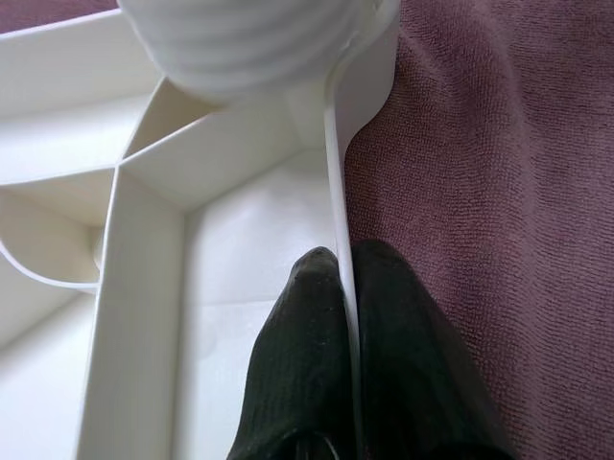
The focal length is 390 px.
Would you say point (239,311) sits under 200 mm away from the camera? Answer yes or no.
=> yes
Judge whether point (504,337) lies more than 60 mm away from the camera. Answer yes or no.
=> yes
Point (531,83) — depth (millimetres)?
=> 124 mm
